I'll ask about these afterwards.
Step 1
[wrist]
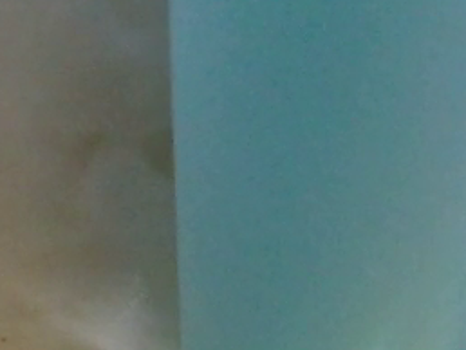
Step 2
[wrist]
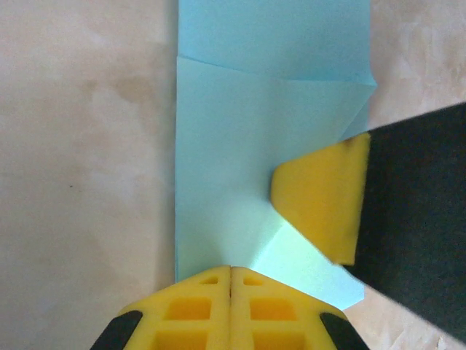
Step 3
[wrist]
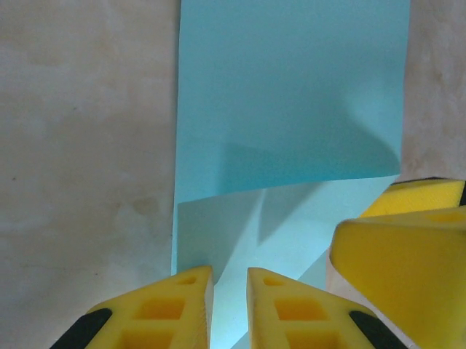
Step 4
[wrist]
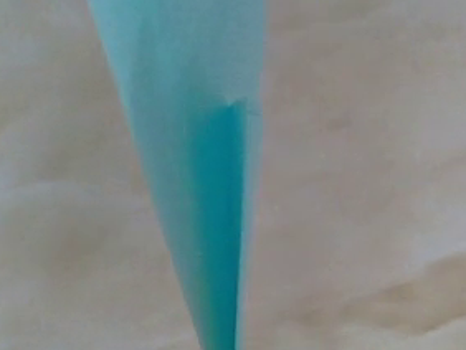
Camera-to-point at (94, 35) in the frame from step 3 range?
0.101 metres
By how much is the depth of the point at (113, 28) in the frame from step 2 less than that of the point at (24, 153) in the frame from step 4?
0.170 metres
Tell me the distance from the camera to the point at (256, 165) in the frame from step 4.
0.251 metres
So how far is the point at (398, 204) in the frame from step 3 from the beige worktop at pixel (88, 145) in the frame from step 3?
0.128 metres
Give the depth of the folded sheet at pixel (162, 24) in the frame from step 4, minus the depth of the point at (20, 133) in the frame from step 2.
0.194 metres
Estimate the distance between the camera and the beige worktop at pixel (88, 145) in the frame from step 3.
0.101 metres
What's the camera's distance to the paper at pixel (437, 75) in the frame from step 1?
0.077 metres
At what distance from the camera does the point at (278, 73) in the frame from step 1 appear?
0.073 metres
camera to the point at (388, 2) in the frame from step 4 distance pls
0.262 metres
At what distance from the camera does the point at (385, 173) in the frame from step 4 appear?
0.256 metres
